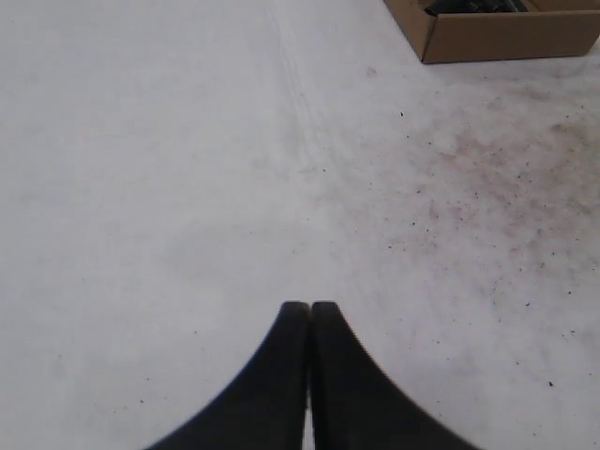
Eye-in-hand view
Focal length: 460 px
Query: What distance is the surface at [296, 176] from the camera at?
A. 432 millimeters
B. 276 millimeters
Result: B. 276 millimeters
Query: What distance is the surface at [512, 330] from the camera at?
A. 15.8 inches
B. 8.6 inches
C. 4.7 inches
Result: B. 8.6 inches
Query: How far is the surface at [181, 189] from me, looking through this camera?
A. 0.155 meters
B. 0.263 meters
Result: B. 0.263 meters
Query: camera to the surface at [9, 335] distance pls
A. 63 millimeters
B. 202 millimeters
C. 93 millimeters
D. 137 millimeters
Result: B. 202 millimeters
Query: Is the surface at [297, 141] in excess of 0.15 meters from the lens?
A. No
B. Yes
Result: B. Yes
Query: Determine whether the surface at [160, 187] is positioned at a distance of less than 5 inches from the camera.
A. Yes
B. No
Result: B. No
